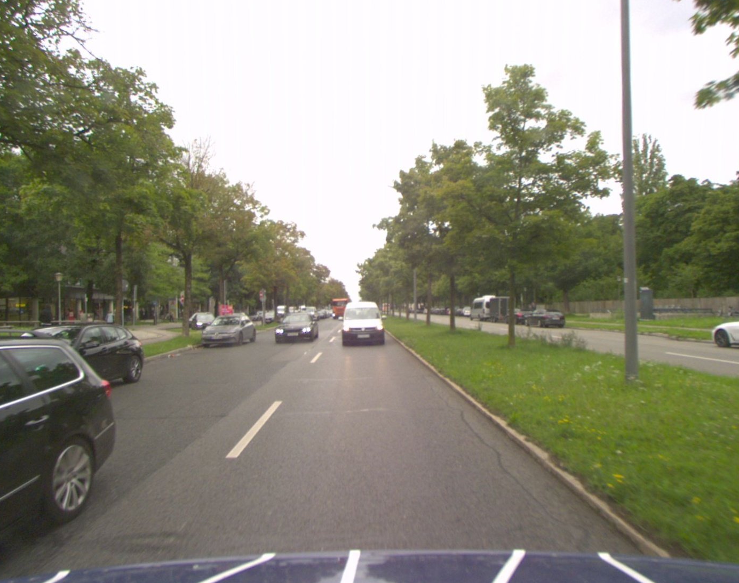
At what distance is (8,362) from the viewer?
3.50 m

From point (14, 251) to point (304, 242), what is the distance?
2811cm

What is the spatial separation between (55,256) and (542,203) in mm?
39730

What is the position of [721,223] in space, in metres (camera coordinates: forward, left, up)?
(49.18, -34.49, 6.68)

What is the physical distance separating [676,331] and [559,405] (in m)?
22.7

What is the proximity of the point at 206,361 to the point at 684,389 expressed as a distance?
13.7 metres

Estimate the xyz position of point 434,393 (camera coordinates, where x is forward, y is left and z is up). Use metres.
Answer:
(9.13, -1.20, -1.93)

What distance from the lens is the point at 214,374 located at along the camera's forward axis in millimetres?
12740

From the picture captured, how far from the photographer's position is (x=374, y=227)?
101ft

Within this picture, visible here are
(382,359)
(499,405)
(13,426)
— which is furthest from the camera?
(382,359)

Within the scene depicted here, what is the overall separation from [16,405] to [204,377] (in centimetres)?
946

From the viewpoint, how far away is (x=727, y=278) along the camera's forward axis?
49.2 m

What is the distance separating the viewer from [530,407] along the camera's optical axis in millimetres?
6673

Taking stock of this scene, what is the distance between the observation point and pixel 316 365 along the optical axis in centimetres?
1393

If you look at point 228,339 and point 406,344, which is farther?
point 228,339

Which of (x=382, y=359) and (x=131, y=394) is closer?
(x=131, y=394)

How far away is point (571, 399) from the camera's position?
6.83m

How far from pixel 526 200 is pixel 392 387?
23.1ft

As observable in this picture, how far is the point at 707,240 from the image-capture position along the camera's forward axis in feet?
164

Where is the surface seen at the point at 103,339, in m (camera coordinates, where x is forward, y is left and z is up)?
(10.43, 5.84, -1.06)

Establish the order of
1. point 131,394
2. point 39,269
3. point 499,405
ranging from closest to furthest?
point 499,405
point 131,394
point 39,269

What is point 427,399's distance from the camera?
8544 millimetres
